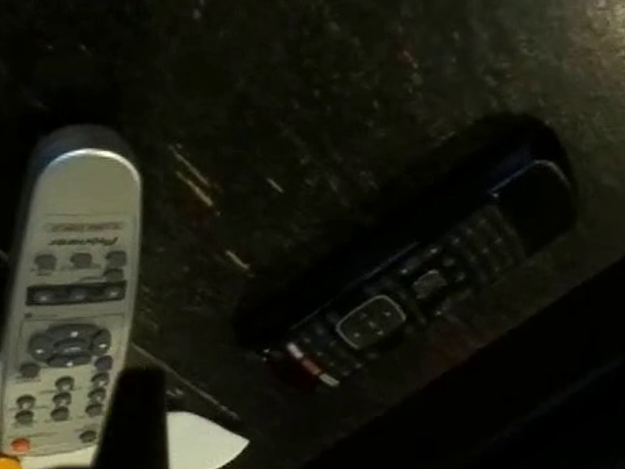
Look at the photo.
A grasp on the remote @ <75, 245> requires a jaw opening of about 4.4 centimetres.
